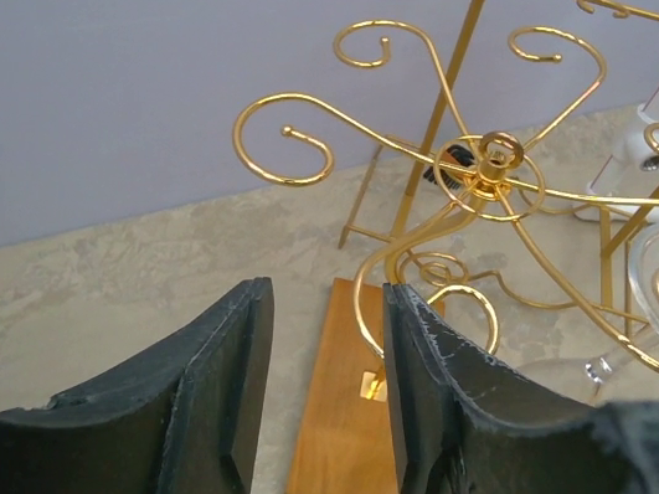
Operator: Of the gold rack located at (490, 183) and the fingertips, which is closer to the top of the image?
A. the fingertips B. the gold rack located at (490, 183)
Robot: B
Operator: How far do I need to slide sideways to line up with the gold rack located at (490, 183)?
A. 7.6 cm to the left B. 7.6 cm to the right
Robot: B
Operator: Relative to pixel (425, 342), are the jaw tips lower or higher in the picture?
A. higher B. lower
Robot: A
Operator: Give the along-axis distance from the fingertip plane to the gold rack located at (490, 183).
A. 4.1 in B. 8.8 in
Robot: A
